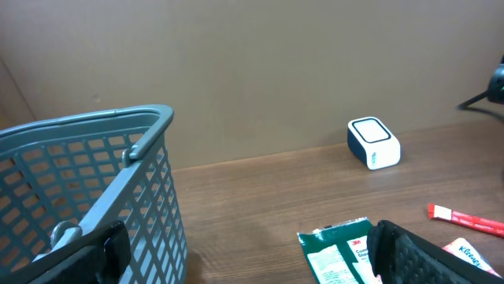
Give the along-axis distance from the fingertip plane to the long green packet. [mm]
239 millimetres
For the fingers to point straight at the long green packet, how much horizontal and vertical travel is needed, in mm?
139 millimetres to the right / 272 millimetres down
